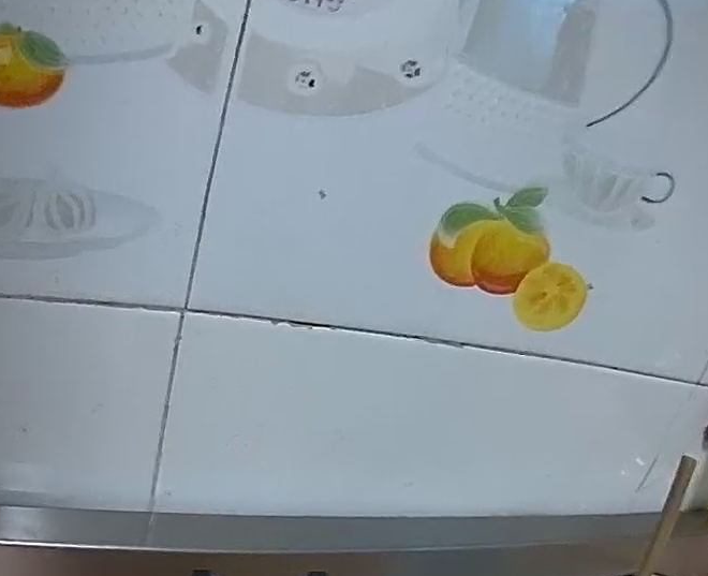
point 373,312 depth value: 29.8 centimetres.
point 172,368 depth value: 27.6 centimetres.
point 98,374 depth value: 26.5 centimetres.
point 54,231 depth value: 23.5 centimetres.
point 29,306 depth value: 24.3 centimetres.
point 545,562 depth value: 38.3 centimetres.
